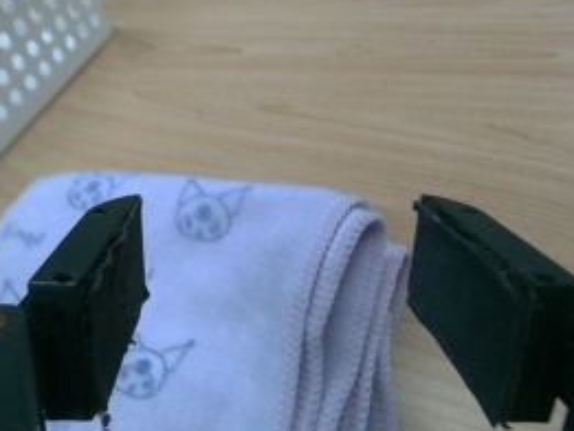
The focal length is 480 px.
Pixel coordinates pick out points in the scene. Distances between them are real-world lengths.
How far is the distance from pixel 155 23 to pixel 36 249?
0.774 feet

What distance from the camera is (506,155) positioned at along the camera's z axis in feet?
0.705

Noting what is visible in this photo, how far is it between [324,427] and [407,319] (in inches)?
2.21

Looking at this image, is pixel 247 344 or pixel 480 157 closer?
pixel 247 344

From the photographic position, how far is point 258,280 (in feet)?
0.510

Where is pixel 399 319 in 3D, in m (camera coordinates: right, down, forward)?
(0.038, 0.036, 0.172)

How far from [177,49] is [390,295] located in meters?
0.242

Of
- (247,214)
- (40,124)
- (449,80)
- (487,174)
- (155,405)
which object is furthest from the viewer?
(40,124)

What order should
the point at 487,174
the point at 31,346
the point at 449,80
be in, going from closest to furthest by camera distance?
the point at 31,346, the point at 487,174, the point at 449,80

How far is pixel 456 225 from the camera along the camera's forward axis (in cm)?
9.1

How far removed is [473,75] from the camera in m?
0.250

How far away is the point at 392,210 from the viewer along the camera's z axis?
0.677 ft

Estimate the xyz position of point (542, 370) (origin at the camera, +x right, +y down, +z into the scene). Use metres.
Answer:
(0.037, 0.022, 0.074)

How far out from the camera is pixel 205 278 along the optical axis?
16.5 cm

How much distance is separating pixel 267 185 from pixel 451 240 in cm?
9.0

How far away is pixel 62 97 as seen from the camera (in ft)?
1.011

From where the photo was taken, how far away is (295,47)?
29.5 cm

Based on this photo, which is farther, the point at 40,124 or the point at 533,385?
the point at 40,124

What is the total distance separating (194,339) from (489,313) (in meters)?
0.103

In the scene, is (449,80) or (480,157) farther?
(449,80)

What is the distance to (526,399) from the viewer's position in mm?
75

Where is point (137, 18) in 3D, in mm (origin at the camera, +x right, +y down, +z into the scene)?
(-118, -155, 360)

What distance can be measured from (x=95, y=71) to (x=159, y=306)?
225mm
